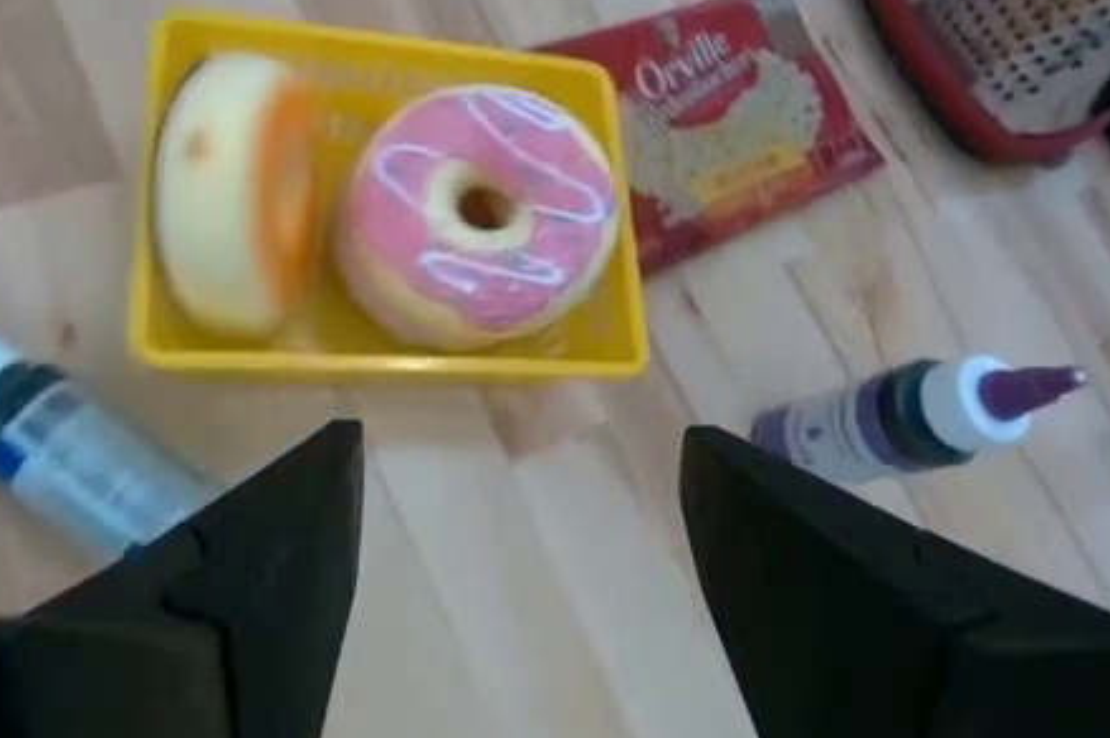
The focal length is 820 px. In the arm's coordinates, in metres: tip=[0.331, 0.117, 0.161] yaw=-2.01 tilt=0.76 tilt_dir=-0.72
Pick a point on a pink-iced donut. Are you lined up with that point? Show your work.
Pink-iced donut: at (479, 213)
Where the gripper would land if it went straight down: (344, 554)
Gap right in the picture ≈ 0.031 m
Gap up in the picture ≈ 0.102 m
Picture right, in the arm's axes = (cos(yaw), sin(yaw)) = (cos(-2.01), sin(-2.01)) = (-0.425, -0.905)
Picture up, in the arm's axes = (-sin(yaw), cos(yaw)) = (0.905, -0.425)
Move = gap right · picture right + gap up · picture up = 0.031 · (-0.425, -0.905) + 0.102 · (0.905, -0.425) = (0.079, -0.071) m
Target = tip + move = (0.331, 0.117) + (0.079, -0.071) = (0.410, 0.046) m
Length of the move = √(0.079² + (-0.071)²) = 0.106 m
Lined up (within 0.02 m)? 0.106 ≥ 0.02, so no
